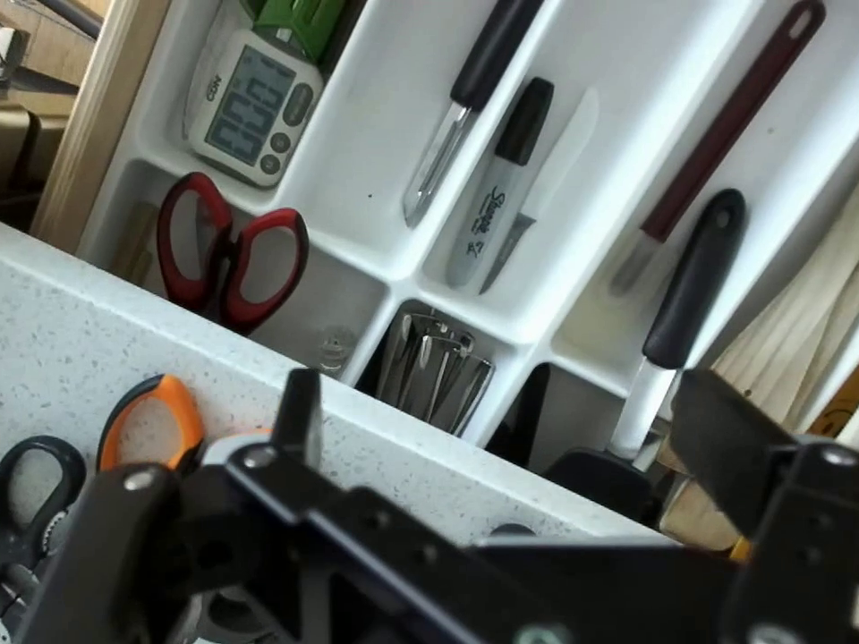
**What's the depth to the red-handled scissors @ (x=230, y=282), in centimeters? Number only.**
40.5

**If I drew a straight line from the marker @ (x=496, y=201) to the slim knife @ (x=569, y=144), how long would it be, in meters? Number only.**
0.059

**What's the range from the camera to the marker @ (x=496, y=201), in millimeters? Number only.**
419

